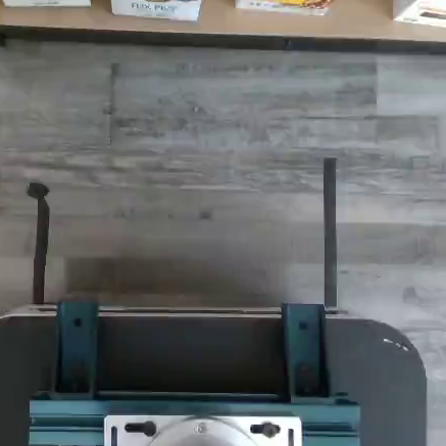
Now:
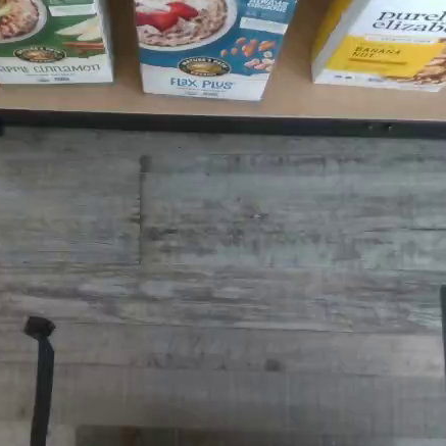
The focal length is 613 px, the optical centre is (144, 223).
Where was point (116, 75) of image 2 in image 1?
[93, 0]
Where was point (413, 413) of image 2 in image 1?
[300, 246]
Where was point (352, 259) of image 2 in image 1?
[263, 140]
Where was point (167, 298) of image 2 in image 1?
[131, 169]
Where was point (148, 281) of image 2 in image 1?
[117, 156]
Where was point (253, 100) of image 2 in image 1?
[191, 20]
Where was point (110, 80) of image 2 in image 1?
[89, 4]
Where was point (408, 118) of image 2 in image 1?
[301, 35]
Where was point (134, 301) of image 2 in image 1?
[107, 171]
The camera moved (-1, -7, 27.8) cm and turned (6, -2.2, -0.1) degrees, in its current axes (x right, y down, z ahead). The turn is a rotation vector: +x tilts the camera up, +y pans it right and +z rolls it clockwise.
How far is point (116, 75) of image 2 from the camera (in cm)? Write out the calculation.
Match in image 1: (93, 0)
Lens distortion: small
Corrected for the turn = (93, 0) rotated by (-6, 2.2, 0.1) degrees = (118, 71)
Parallax in y = 71 - 75 = -4 px, too small to triangulate
Estimated depth ≈ 67.0 cm
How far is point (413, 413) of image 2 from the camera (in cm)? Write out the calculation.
Match in image 1: (300, 246)
Lens distortion: small
Corrected for the turn = (300, 246) rotated by (-6, 2.2, 0.1) degrees = (327, 312)
Parallax in y = 312 - 413 = -101 px
Pixels from centre = 312 - 223 = 89 px
Depth = (focal length * move down - pixels from centre * move ahead) / parallax = (613 * (-7) - 89 * 27.8) / (-101) = (-4291 - 2474.2) / (-101) = -6765.2 / (-101) = 67.0 cm
